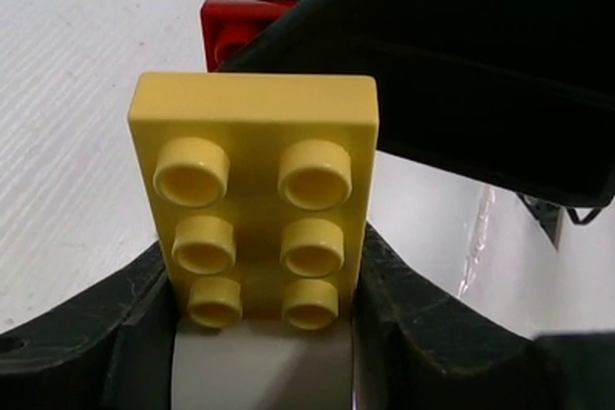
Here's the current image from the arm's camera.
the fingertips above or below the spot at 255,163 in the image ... below
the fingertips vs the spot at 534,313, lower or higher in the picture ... higher
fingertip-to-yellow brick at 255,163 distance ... 67 mm
